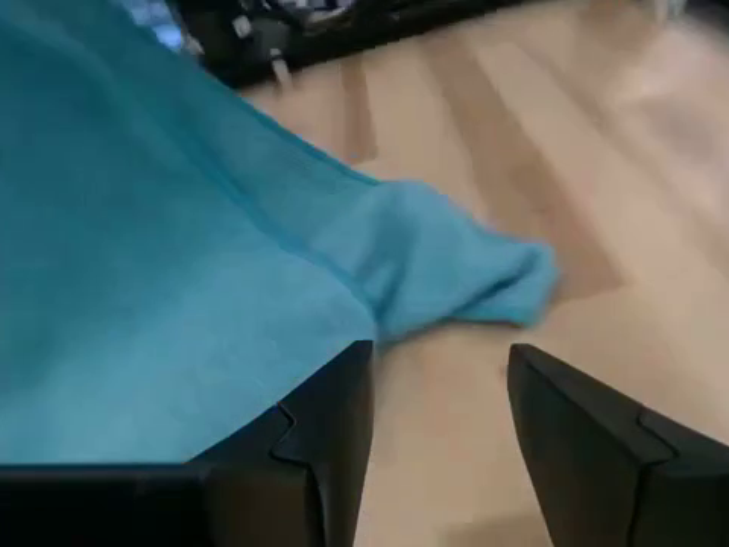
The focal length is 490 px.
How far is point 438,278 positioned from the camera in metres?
0.21

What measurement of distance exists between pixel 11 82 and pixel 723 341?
28.3 cm

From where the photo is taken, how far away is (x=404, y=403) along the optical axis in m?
0.18

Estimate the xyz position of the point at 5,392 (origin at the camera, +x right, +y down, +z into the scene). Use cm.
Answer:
(-14.6, 4.9, 21.0)

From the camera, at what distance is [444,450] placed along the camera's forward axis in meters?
0.16

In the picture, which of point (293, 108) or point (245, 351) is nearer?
point (245, 351)

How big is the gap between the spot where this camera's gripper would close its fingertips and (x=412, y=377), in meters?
0.08

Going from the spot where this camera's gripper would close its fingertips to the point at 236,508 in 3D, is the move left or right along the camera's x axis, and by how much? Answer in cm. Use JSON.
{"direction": "left", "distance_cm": 2.8}

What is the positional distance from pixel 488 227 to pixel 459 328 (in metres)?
0.06

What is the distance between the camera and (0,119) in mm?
202

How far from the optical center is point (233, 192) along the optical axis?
256 millimetres

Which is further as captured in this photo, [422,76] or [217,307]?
[422,76]

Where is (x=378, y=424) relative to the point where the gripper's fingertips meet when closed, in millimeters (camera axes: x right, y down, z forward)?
(-13, 34, 68)

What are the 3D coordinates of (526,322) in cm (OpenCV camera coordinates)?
(6.4, 2.0, 18.9)

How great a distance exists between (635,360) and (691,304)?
35 mm

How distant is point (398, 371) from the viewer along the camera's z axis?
191 millimetres

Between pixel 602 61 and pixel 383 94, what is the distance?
0.17m

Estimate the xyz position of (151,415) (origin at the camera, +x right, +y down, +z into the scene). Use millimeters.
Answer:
(-82, 55, 195)

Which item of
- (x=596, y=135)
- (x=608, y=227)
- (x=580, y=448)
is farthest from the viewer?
(x=596, y=135)

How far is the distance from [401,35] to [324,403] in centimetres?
47.8

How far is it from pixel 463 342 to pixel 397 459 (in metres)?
0.05

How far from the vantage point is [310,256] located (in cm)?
23.3

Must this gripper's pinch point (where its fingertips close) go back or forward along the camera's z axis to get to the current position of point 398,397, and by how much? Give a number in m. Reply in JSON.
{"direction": "forward", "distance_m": 0.074}

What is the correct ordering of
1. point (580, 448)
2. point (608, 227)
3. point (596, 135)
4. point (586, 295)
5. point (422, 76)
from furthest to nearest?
point (422, 76) > point (596, 135) > point (608, 227) > point (586, 295) > point (580, 448)

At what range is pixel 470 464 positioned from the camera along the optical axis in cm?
15.6

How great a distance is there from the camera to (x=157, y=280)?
23.6 centimetres
